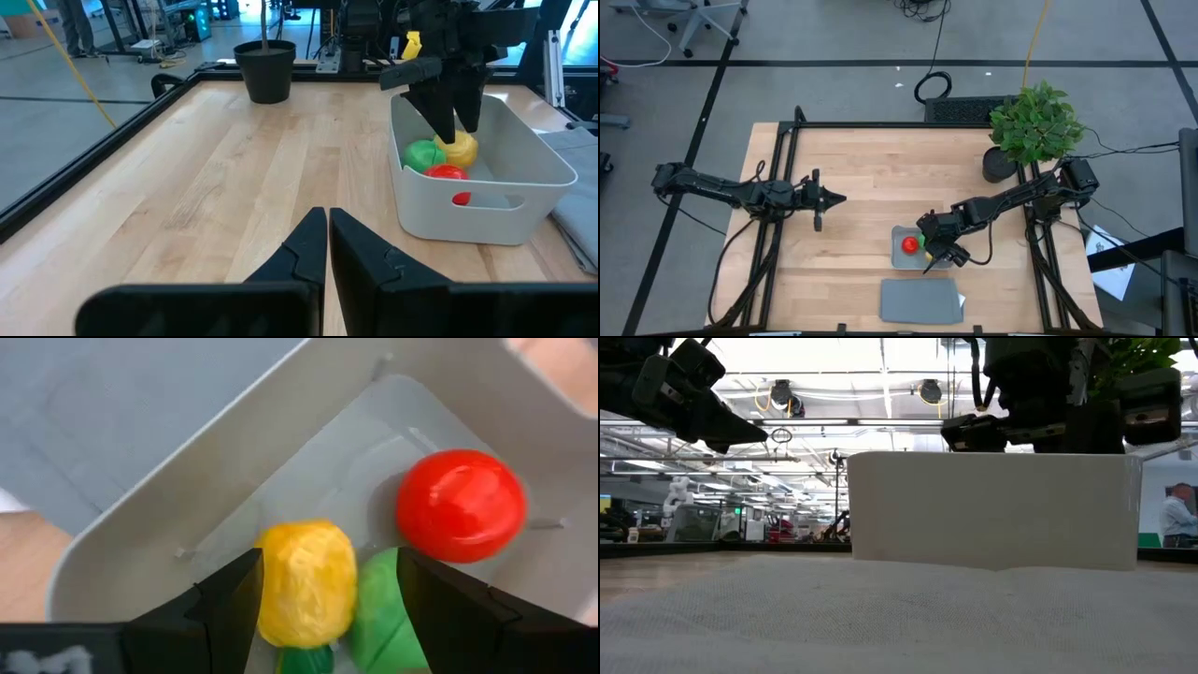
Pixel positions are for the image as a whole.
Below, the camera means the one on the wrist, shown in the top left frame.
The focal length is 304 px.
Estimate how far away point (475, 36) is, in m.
0.31
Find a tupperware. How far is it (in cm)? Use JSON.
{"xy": [486, 210], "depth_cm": 26.3}
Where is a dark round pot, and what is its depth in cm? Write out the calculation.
Location: (266, 69)
Edge pixels: (241, 72), (291, 72)
Size in the image = 291 - 241 = 50 px
True size: about 9.5 cm
Depth = focal length * true size / size in the image = 304 * 9.5 / 50 = 57.8 cm
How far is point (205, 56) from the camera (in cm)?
373.8
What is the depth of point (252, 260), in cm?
29.5
